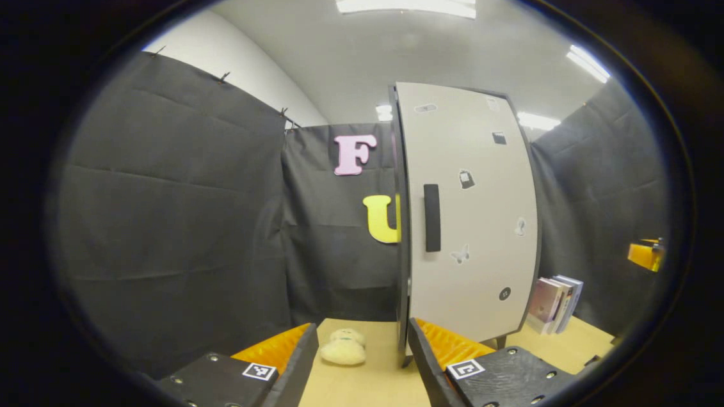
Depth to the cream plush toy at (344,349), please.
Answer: 49.4 cm.
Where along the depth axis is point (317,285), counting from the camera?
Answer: 104.3 cm.
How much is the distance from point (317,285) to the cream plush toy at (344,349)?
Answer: 58.2 cm.
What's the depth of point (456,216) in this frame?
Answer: 40.4 cm.
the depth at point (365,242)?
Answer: 110.9 cm.
